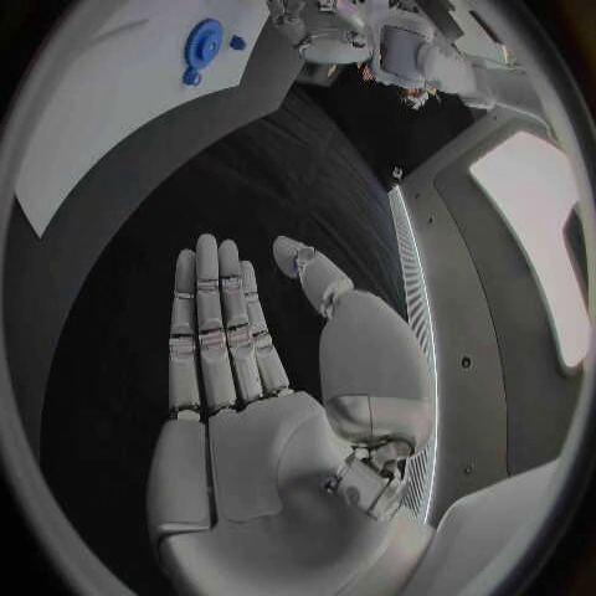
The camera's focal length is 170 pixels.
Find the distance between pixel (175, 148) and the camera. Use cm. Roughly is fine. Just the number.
21

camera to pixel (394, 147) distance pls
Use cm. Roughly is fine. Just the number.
204

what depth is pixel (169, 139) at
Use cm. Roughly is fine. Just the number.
18

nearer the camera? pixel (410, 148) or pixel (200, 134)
pixel (200, 134)

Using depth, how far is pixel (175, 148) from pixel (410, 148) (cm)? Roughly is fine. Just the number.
335

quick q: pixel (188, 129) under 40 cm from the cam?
Yes

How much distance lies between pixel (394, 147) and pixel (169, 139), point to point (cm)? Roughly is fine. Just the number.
318

